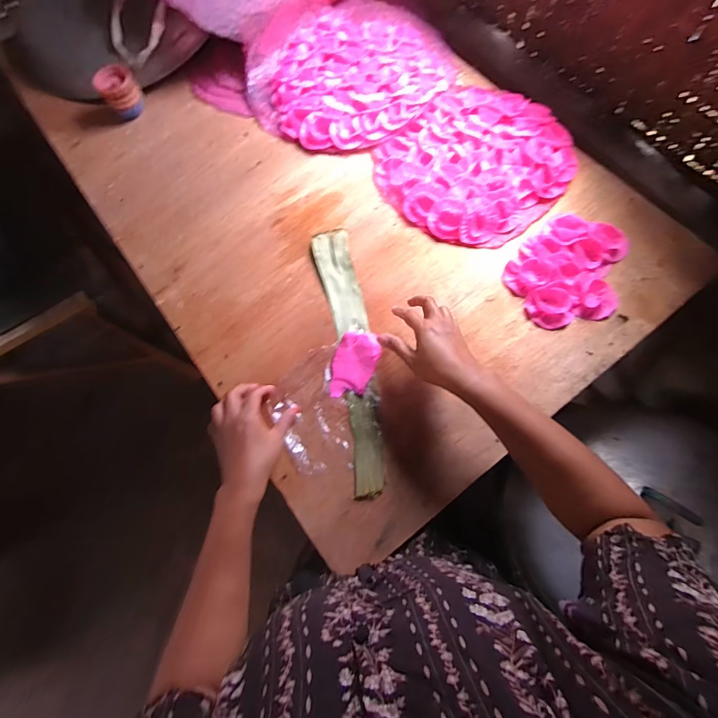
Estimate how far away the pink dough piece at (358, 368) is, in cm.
55.1
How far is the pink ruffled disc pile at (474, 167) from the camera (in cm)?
65.0
